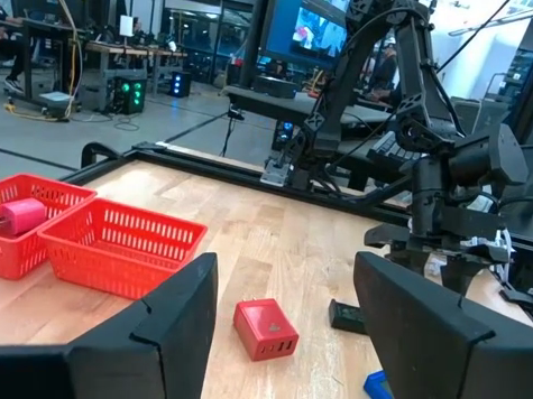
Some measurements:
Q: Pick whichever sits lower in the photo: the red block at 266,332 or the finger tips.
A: the red block at 266,332
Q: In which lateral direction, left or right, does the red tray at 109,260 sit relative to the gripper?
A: left
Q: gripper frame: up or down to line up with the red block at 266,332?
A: down
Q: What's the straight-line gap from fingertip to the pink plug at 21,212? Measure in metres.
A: 0.438 metres
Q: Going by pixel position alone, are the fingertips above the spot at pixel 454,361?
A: yes
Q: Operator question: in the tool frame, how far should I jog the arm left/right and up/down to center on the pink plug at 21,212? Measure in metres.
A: 0.290 metres to the left / 0.107 metres down
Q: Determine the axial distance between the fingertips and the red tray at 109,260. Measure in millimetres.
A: 216 millimetres
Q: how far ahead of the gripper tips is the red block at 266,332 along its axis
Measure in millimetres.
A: 182 millimetres
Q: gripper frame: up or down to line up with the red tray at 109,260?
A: down
